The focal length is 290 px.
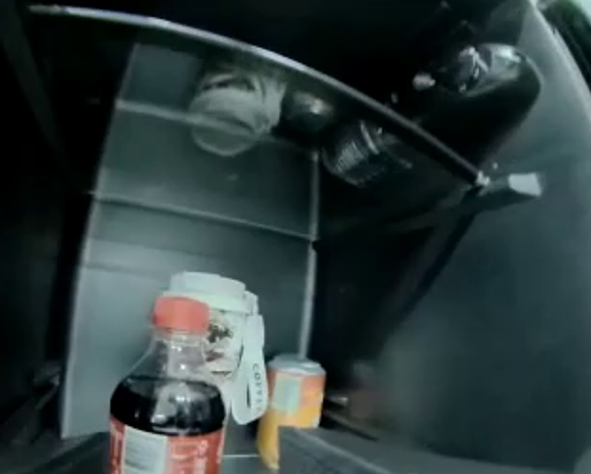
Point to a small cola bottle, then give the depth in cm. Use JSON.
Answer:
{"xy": [164, 446], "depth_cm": 8.9}

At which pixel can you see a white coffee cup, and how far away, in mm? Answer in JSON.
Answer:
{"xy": [223, 332], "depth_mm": 227}

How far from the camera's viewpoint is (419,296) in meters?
0.259

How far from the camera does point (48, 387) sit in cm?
16.1

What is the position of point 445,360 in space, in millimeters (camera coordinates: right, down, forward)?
(125, 91, 221)

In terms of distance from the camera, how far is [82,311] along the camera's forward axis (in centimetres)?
22.4

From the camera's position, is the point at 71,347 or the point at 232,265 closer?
the point at 71,347

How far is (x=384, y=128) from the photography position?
0.579ft

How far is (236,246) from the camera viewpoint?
13.12 inches

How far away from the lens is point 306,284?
372 mm

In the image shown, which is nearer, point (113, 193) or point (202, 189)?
point (113, 193)

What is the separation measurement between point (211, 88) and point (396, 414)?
361 millimetres

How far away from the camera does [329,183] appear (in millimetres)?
395

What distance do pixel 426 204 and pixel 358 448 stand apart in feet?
0.794

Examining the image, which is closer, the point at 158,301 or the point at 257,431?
the point at 158,301

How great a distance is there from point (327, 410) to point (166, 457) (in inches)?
9.82

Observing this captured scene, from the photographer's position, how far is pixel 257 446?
267 mm

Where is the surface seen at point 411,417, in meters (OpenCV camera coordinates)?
(0.110, 0.148, 0.227)

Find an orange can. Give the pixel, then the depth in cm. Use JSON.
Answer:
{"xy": [295, 404], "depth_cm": 26.5}

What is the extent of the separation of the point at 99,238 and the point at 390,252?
0.970 ft
